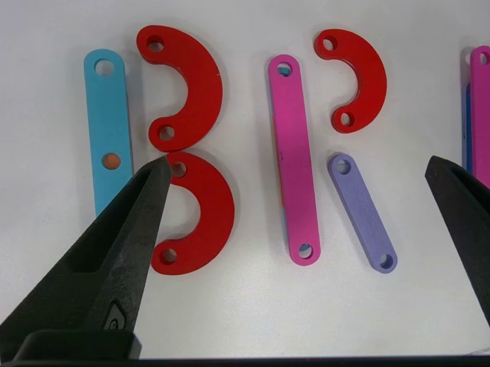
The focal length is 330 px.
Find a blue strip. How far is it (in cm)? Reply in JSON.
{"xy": [105, 87], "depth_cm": 17.7}
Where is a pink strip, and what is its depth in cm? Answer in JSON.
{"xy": [291, 129], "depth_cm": 20.7}
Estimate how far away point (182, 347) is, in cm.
19.8
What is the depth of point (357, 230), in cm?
22.1
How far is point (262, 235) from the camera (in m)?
0.210
